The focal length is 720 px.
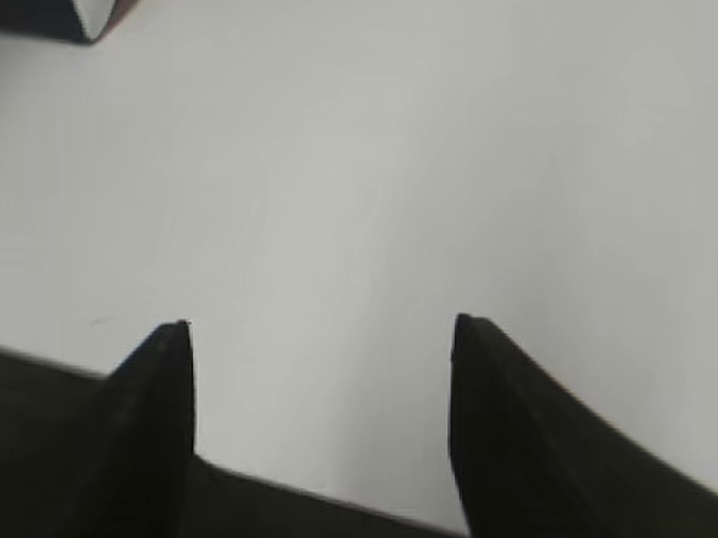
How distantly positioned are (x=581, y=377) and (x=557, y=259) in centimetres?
5.9

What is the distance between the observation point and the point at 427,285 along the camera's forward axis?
353mm

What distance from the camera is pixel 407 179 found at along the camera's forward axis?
37.8cm

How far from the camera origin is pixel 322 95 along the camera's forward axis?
39.9cm

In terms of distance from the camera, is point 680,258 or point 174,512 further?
point 680,258

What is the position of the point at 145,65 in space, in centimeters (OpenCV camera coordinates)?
(-12.4, -11.9, 40.7)

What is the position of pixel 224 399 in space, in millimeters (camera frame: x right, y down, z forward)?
(-61, 60, 330)

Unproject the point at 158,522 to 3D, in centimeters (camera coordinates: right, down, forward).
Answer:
(-2.8, 3.5, 10.1)

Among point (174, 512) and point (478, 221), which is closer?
point (174, 512)

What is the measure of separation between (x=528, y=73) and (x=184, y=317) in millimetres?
232

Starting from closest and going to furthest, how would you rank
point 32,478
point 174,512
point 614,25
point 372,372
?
point 32,478
point 174,512
point 372,372
point 614,25

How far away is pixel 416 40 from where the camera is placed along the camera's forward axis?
416 millimetres

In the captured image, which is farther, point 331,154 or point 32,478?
point 331,154

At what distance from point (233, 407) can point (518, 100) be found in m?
0.225

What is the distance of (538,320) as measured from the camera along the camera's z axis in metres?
0.346

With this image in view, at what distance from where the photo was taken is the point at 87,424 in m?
0.086

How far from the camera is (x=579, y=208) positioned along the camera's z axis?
1.218 ft

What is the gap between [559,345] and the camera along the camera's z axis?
0.342 metres

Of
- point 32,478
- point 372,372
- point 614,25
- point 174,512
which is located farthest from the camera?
point 614,25

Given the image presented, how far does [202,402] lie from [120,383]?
24.1cm

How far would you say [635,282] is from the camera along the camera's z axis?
1.164 ft

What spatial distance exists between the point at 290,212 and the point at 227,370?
0.286 ft
